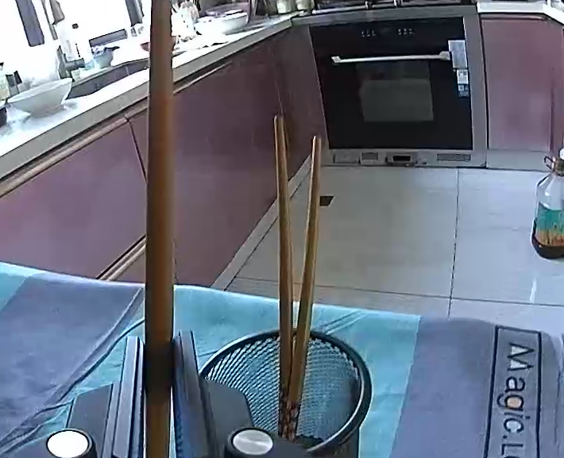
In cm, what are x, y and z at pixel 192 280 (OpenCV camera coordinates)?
(-27.4, 16.0, 148.5)

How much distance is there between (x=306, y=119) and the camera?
246.2cm

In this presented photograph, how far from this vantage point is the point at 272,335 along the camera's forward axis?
0.263 meters

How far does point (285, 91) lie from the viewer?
226.0cm

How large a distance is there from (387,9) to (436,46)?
28.0 cm

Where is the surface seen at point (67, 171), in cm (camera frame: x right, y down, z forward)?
(-45.2, -12.4, 96.0)

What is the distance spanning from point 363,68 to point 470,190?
2.482ft

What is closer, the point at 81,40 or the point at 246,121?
the point at 81,40

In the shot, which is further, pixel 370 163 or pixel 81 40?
pixel 370 163

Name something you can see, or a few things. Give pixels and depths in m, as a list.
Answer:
- basket [342,397]: 0.240 m

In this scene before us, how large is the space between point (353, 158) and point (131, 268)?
160.8 centimetres

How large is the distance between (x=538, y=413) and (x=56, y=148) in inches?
37.65

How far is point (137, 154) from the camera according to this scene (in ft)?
3.907

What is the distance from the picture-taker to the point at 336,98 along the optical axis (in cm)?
237.6

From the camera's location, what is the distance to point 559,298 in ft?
4.673

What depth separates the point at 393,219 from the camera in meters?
2.015

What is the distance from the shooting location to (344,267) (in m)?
1.768

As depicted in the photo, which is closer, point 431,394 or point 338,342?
point 338,342
